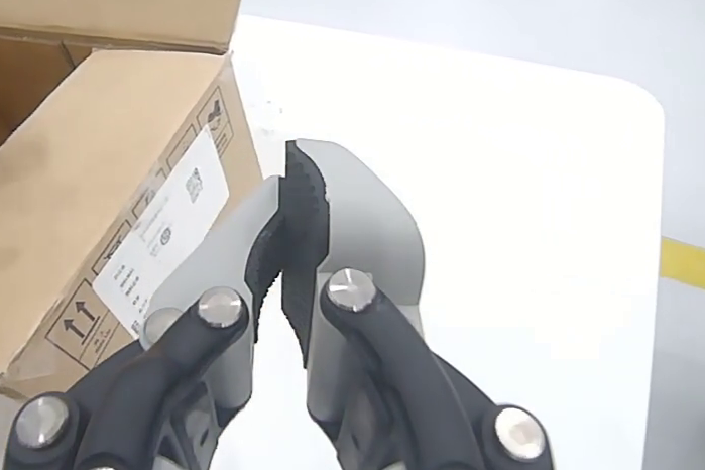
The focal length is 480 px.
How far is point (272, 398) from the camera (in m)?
0.336
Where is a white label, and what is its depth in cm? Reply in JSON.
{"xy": [190, 203], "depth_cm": 32.6}
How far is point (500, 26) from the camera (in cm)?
156.8
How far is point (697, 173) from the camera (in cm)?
110.7
